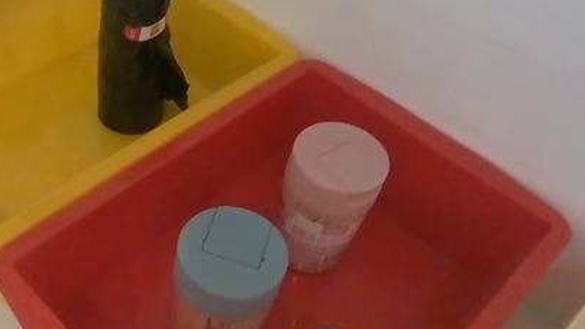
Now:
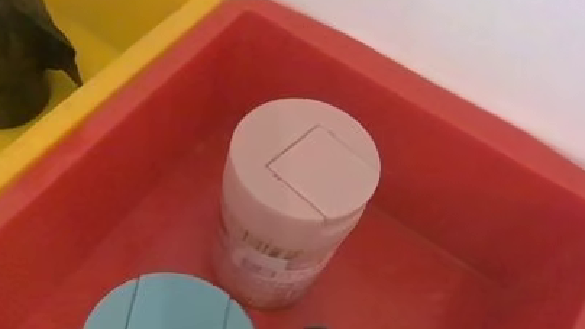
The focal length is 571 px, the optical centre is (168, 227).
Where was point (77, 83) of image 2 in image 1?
[182, 109]
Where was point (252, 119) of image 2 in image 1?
[310, 130]
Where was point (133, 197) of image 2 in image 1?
[218, 187]
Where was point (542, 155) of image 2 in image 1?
[503, 179]
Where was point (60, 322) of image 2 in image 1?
[160, 260]
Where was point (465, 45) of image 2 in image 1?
[456, 103]
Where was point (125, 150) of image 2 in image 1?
[221, 148]
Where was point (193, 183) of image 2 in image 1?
[259, 185]
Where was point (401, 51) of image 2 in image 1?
[414, 105]
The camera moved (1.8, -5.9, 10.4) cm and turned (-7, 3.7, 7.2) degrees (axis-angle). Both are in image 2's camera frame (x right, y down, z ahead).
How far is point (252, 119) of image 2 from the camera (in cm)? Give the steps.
Match in image 1: (310, 130)
Lens distortion: small
With the camera's turn undone = (310, 130) rotated by (7, -3.7, -7.2) degrees = (257, 43)
Disparity in y = 43 - 119 = -76 px
Pixels from centre = 43 - 227 = -184 px
Depth = (focal length * move down - pixels from centre * move ahead) / disparity = (571 * (-5.9) - (-184) * 10.4) / (-76) = (-3368.9 - (-1913.6)) / (-76) = -1455.3 / (-76) = 19.1 cm
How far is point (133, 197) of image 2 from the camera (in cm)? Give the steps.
Match in image 1: (218, 187)
Lens distortion: small
With the camera's turn undone = (218, 187) rotated by (7, -3.7, -7.2) degrees = (172, 113)
Disparity in y = 113 - 197 = -84 px
Pixels from centre = 113 - 227 = -114 px
Depth = (focal length * move down - pixels from centre * move ahead) / disparity = (571 * (-5.9) - (-114) * 10.4) / (-84) = (-3368.9 - (-1185.6)) / (-84) = -2183.3 / (-84) = 26.0 cm
